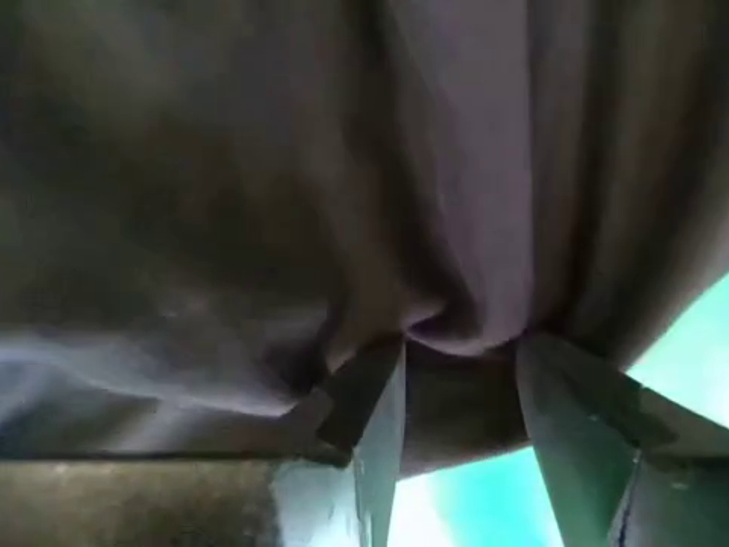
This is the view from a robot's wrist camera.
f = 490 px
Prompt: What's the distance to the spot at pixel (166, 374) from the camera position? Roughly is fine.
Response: 116 mm

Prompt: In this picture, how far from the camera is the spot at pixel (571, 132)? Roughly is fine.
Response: 100 mm

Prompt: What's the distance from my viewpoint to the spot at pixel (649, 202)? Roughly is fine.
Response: 101 mm

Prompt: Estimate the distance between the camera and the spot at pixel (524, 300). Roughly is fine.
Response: 107 mm

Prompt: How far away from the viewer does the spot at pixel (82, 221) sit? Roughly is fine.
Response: 108 mm

